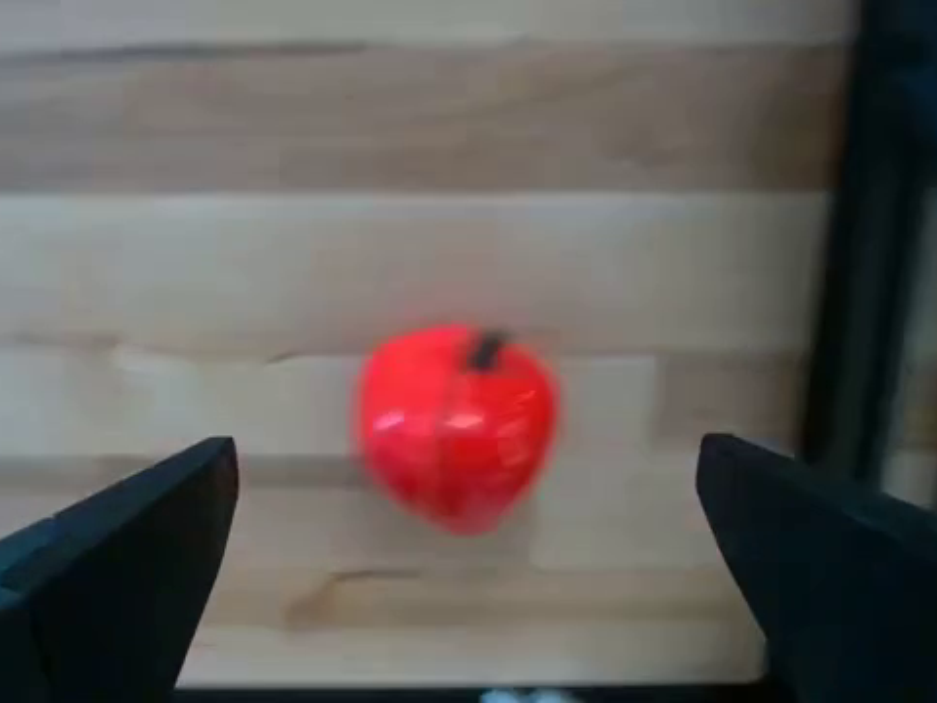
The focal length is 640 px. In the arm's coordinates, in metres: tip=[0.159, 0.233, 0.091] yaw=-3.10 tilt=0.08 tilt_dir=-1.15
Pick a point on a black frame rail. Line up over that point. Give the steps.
Black frame rail: pixel (893, 293)
Going straight down, the gripper lands at: (457, 352)
Error right in the picture ≈ 0.141 m
Error up in the picture ≈ 0.011 m
Picture right, in the arm's axes = (cos(yaw), sin(yaw)) = (cos(-3.10), sin(-3.10)) = (-0.999, -0.042)
Picture up, in the arm's axes = (-sin(yaw), cos(yaw)) = (0.042, -0.999)
Move = error right * picture right + error up * picture up = 0.141 * (-0.999, -0.042) + 0.011 * (0.042, -0.999) = (-0.140, -0.017) m
Target = tip + move = (0.159, 0.233) + (-0.140, -0.017) = (0.019, 0.216) m
Length of the move = sqrt((-0.140)^2 + (-0.017)^2) = 0.141 m
Lined up to begin with (within 0.02 m)? 0.141 >= 0.02, so no
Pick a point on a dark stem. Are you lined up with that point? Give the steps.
Dark stem: pixel (487, 350)
Going straight down, the gripper lands at: (457, 352)
Error right in the picture ≈ 0.008 m
Error up in the picture ≈ 0.001 m
Picture right, in the arm's axes = (cos(yaw), sin(yaw)) = (cos(-3.10), sin(-3.10)) = (-0.999, -0.042)
Picture up, in the arm's axes = (-sin(yaw), cos(yaw)) = (0.042, -0.999)
Move = error right * picture right + error up * picture up = 0.008 * (-0.999, -0.042) + 0.001 * (0.042, -0.999) = (-0.008, -0.001) m
Target = tip + move = (0.159, 0.233) + (-0.008, -0.001) = (0.151, 0.232) m
Length of the move = sqrt((-0.008)^2 + (-0.001)^2) = 0.008 m
Lined up (within 0.02 m)? 0.008 < 0.02, so yes
